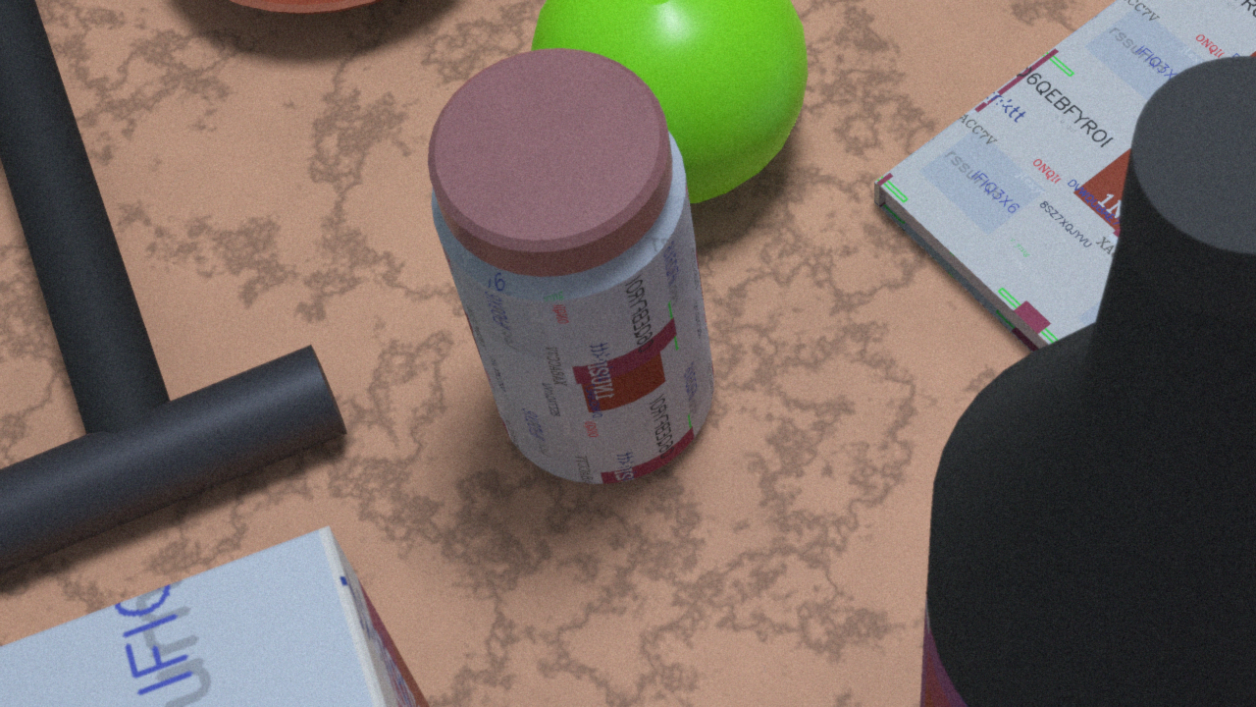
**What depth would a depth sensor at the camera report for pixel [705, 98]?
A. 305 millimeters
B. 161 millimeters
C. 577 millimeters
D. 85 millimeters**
C. 577 millimeters

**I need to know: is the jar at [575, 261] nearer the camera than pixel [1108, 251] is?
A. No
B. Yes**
B. Yes

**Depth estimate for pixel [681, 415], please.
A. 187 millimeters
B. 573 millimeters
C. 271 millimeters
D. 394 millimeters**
B. 573 millimeters

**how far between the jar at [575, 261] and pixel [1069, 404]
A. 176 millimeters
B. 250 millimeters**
A. 176 millimeters

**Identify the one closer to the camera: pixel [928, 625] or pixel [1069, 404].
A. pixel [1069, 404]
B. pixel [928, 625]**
A. pixel [1069, 404]

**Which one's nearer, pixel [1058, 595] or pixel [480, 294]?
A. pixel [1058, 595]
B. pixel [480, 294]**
A. pixel [1058, 595]

